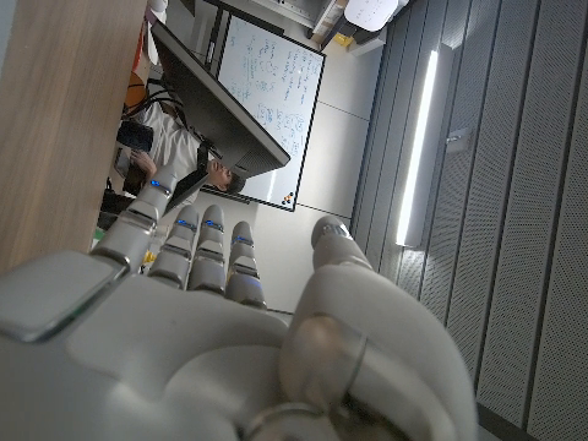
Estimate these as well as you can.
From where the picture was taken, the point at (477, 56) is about 175.6 centimeters away.
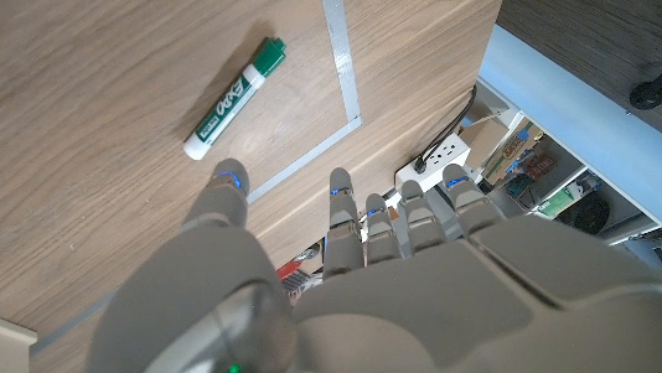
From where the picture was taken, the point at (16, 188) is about 19.4 centimeters away.
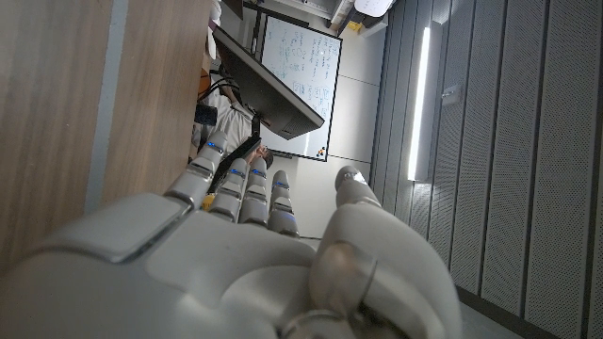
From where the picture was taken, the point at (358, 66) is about 243.8 centimeters away.
